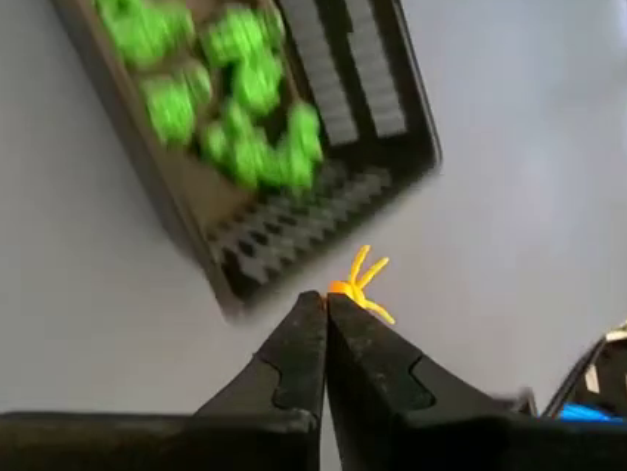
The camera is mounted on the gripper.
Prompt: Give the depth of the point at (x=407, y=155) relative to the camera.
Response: 200 millimetres

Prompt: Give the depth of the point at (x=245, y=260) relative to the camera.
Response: 163 millimetres

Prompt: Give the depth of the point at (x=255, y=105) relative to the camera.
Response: 189 millimetres

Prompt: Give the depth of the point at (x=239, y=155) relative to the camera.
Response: 186 millimetres

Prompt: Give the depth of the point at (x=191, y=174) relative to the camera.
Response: 182 millimetres

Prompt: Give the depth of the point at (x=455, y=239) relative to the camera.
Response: 309 millimetres

